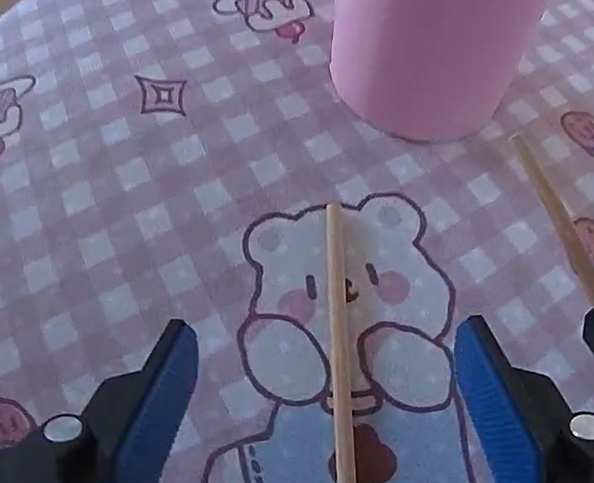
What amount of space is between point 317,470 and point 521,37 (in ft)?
0.534

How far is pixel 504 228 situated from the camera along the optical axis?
0.190m

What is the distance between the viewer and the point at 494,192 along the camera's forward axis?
0.198m

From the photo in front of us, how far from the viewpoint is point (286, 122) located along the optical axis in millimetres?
210

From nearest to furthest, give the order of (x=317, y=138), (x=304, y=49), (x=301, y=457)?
(x=301, y=457) < (x=317, y=138) < (x=304, y=49)

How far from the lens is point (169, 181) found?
0.639ft

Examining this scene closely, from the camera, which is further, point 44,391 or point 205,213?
point 205,213

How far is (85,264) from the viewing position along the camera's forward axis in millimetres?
177

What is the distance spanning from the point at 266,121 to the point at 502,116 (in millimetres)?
107

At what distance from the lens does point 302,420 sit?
15.6 centimetres

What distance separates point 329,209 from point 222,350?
0.065m

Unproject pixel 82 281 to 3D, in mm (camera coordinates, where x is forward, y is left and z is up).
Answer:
(174, 77, -15)

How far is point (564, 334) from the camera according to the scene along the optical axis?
0.170 metres

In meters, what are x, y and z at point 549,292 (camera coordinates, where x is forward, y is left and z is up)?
(0.178, -0.094, -0.021)

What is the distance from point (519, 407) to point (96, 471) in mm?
73

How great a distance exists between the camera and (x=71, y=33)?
0.768 ft

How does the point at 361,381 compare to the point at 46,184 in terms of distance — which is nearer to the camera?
the point at 361,381

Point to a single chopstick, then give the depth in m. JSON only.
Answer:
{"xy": [346, 434], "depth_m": 0.153}

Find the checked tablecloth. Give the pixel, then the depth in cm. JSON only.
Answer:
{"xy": [72, 199], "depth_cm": 18.9}
